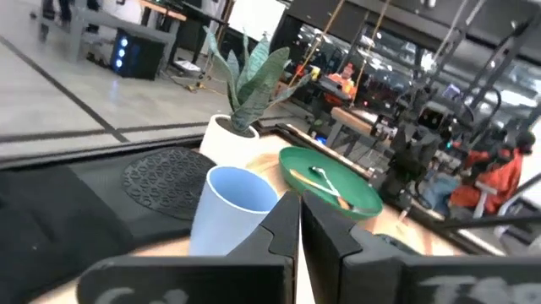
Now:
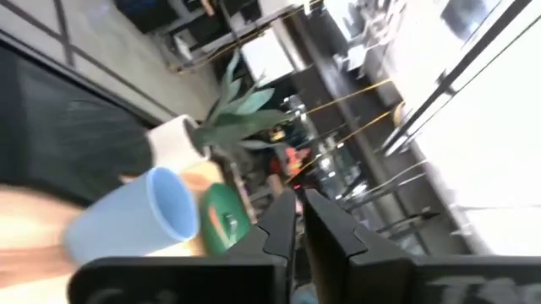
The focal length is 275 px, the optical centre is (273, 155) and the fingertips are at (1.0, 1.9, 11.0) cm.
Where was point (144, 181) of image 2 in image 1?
[208, 187]
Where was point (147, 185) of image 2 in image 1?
[212, 190]
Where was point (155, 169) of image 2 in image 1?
[209, 174]
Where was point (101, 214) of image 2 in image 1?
[203, 230]
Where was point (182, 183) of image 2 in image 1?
[242, 171]
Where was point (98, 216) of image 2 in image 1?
[203, 233]
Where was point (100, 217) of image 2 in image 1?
[205, 233]
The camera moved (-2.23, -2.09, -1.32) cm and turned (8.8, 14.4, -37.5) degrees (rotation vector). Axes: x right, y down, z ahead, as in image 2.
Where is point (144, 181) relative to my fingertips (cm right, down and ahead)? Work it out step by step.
Match in image 1: (208, 187)
Lens distortion: small
Without the rotation = (208, 187) rotated by (-8.8, -14.4, 37.5) degrees = (110, 157)
Shift in x = 110 - 144 = -34 px
Pixels from centre = 110 - 273 = -163 px
Depth = (focal length * move right - pixels from centre * move ahead) / shift = (275 * (-2.23) - (-163) * (-1.32)) / (-34) = (-613.25 - 215.16) / (-34) = -828.41 / (-34) = 24.4 cm
Right of the camera = (x - centre x) * depth / focal length = (144 - 273) * 24.4 / 275 = -11.4 cm
Down from the camera = (y - centre y) * depth / focal length = (181 - 155) * 24.4 / 275 = 2.3 cm
From the fingertips = (right, down, depth) - fingertips = (-11.4, 2.3, 24.4) - (1.0, 1.9, 11.0) = (-12.4, 0.4, 13.4) cm
Would the fingertips close on that exact spot? no
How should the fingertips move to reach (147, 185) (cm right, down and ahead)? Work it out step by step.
Match in image 1: (212, 190)
Lens distortion: small
Without the rotation = (212, 190) rotated by (-8.8, -14.4, 37.5) degrees = (112, 163)
Shift in x = 112 - 147 = -35 px
Pixels from centre = 112 - 273 = -161 px
Depth = (focal length * move right - pixels from centre * move ahead) / shift = (275 * (-2.23) - (-161) * (-1.32)) / (-35) = (-613.25 - 212.52) / (-35) = -825.77 / (-35) = 23.6 cm
Right of the camera = (x - centre x) * depth / focal length = (147 - 273) * 23.6 / 275 = -10.8 cm
Down from the camera = (y - centre y) * depth / focal length = (185 - 155) * 23.6 / 275 = 2.6 cm
From the fingertips = (right, down, depth) - fingertips = (-10.8, 2.6, 23.6) - (1.0, 1.9, 11.0) = (-11.8, 0.7, 12.6) cm
Would the fingertips close on that exact spot? no
